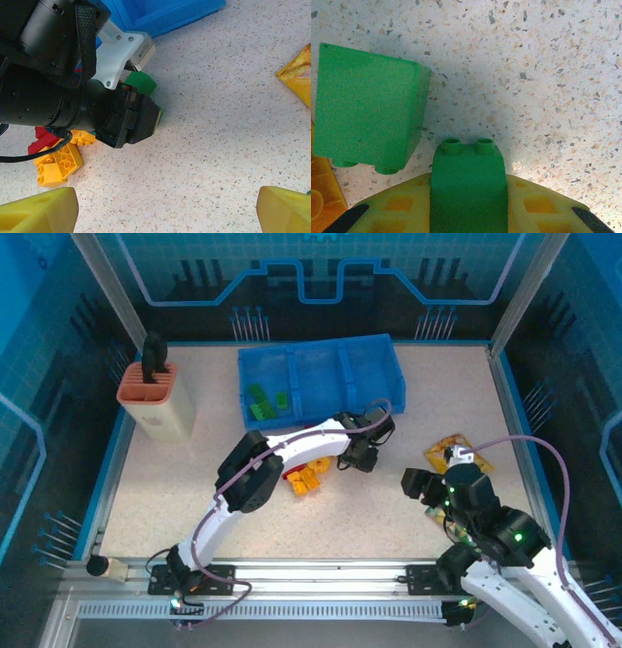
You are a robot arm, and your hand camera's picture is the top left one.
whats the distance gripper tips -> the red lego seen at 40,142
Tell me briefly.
35.3 centimetres from the fingertips.
